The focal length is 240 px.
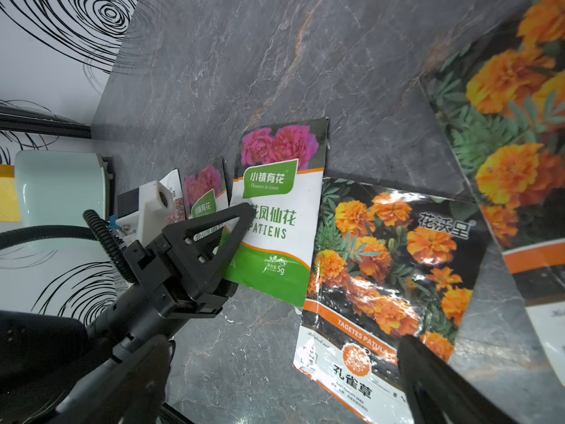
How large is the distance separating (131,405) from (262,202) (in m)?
0.18

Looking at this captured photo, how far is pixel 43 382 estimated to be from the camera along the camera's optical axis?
0.15m

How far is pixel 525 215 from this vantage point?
0.397ft

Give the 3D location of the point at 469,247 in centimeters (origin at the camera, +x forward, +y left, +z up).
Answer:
(13.7, -10.9, -1.9)

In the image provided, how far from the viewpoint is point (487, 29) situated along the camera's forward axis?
0.412 feet

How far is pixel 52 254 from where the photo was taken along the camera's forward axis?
2.198 ft

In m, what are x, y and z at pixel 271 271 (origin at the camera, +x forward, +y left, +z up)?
(0.229, 0.010, -0.054)

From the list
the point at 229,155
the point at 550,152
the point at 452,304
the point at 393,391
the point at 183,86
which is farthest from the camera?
the point at 183,86

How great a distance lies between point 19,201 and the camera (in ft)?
1.66

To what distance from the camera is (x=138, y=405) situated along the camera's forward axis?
79 millimetres

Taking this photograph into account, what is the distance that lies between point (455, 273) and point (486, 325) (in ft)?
0.10

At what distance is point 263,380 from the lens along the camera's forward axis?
278 mm

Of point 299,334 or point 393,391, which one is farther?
point 299,334

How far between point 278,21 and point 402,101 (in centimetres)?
14.3

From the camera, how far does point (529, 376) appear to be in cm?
12.7

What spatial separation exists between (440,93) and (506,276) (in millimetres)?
105

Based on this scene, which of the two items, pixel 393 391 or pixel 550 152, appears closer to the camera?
pixel 550 152
